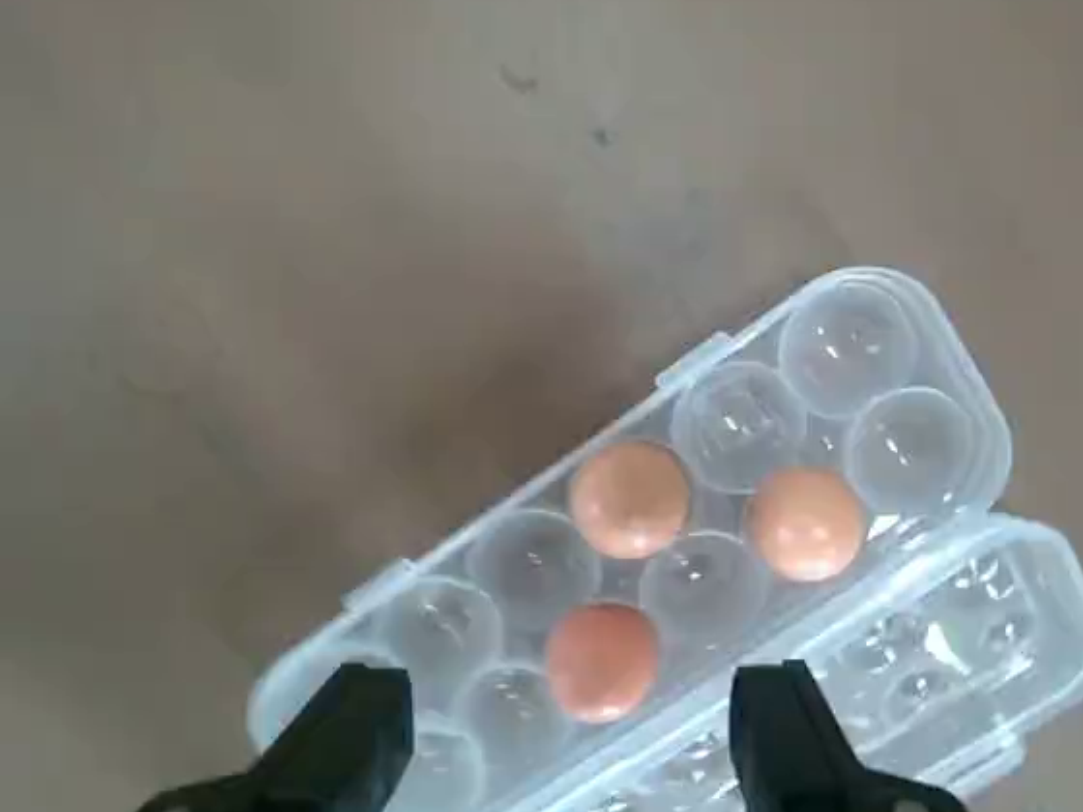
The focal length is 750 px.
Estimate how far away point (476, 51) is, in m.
0.266
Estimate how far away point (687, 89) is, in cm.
27.2
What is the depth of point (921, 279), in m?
0.293
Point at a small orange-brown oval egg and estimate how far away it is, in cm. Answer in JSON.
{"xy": [629, 493], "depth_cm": 26.2}
